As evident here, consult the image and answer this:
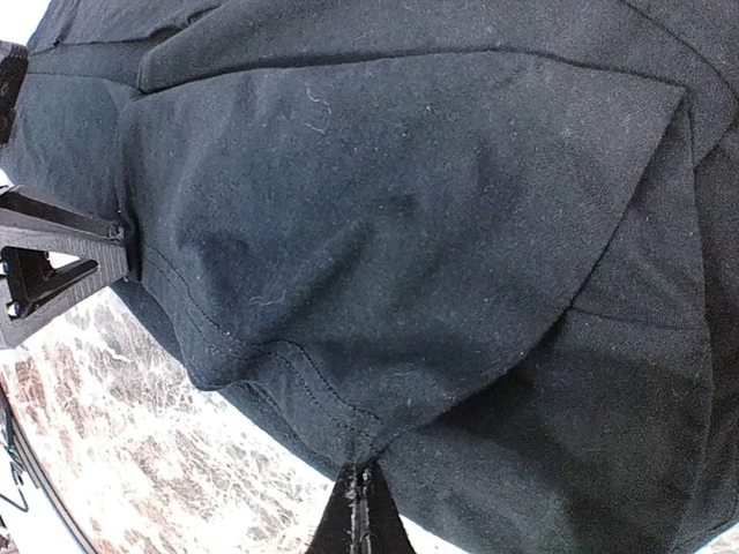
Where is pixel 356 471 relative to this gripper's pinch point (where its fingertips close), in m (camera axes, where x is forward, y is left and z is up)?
(-0.008, 0.001, 0.007)

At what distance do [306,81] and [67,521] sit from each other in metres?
0.470

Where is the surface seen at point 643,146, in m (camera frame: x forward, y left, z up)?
(0.077, -0.070, 0.033)

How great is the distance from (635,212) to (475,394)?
6.6 cm

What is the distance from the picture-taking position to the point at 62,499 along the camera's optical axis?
11.18 inches

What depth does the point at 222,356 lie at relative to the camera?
0.379 ft

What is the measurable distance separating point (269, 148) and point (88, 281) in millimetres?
118

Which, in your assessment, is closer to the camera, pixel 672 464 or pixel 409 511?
pixel 672 464

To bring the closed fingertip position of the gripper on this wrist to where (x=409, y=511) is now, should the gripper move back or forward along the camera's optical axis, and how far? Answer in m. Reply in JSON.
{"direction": "forward", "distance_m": 0.026}

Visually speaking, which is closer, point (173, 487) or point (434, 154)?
point (434, 154)

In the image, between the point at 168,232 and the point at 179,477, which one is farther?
the point at 179,477

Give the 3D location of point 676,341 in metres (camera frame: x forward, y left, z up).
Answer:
(0.075, -0.078, -0.016)

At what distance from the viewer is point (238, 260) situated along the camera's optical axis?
12.3cm

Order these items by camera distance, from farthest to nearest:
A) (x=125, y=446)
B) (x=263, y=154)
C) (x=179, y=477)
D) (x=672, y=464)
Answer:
1. (x=125, y=446)
2. (x=179, y=477)
3. (x=263, y=154)
4. (x=672, y=464)

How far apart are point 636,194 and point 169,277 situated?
168 millimetres

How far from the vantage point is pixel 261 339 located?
11.6cm

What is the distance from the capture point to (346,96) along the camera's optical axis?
0.346ft

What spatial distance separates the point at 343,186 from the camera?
4.47 inches

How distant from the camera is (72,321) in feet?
0.771

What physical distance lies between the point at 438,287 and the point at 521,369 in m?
0.033

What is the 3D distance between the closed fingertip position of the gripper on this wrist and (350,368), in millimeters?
33

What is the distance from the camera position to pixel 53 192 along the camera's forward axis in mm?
247

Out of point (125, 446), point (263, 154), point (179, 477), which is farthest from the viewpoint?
point (125, 446)

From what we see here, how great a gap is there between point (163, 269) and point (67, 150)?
186mm

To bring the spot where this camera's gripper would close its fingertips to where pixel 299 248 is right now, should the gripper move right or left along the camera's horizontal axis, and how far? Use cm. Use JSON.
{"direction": "left", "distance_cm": 1.8}

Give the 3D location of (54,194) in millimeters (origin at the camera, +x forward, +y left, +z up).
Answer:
(245, 241, 66)

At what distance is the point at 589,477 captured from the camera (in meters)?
0.088
